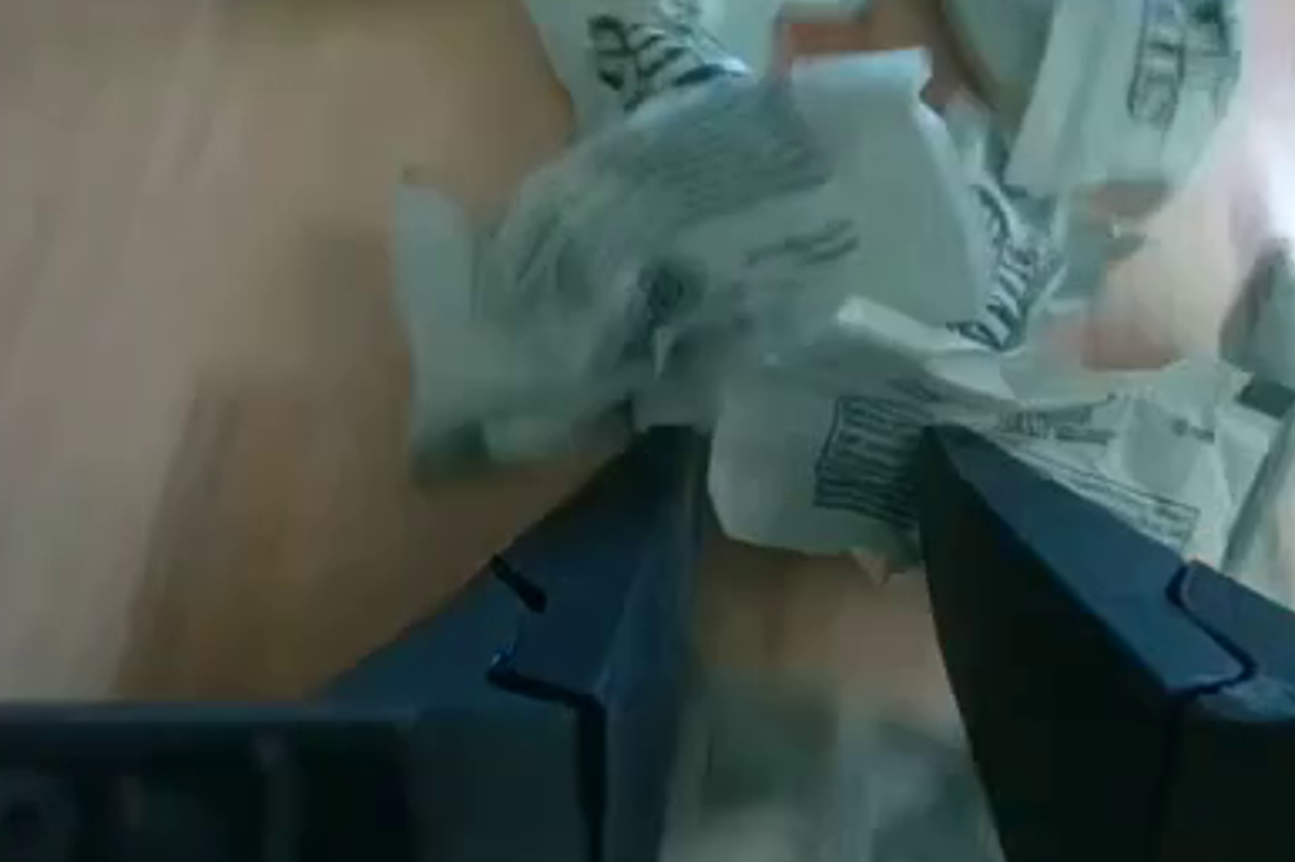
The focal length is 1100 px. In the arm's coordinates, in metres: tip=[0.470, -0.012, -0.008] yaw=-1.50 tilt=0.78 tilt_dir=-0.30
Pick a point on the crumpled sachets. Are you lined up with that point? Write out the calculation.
Crumpled sachets: pixel (766, 206)
Spot straight below the gripper: (828, 485)
Offset right in the picture ≈ -0.012 m
Offset up in the picture ≈ 0.022 m
Picture right, in the arm's axes = (cos(yaw), sin(yaw)) = (cos(-1.50), sin(-1.50)) = (0.071, -0.997)
Picture up, in the arm's axes = (-sin(yaw), cos(yaw)) = (0.997, 0.071)
Move = offset right × picture right + offset up × picture up = -0.012 × (0.071, -0.997) + 0.022 × (0.997, 0.071) = (0.021, 0.014) m
Target = tip + move = (0.470, -0.012) + (0.021, 0.014) = (0.491, 0.002) m
Length of the move = √(0.021² + 0.014²) = 0.025 m
Lined up (within 0.02 m)? 0.025 ≥ 0.02, so no
